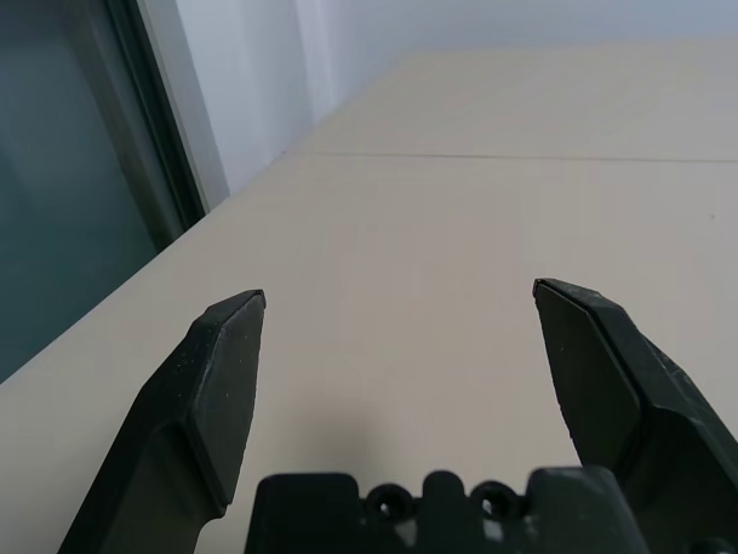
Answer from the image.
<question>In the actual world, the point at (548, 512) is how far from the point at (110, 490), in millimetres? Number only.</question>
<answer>61</answer>
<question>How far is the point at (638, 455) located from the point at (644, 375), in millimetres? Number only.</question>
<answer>14</answer>
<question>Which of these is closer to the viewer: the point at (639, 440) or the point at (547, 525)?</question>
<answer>point at (547, 525)</answer>
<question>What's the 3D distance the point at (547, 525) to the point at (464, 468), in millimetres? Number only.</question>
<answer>147</answer>
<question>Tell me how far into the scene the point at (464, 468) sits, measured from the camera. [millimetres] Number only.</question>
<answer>197</answer>
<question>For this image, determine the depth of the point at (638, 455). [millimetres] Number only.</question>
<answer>82</answer>
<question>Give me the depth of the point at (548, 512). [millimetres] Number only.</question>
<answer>61</answer>
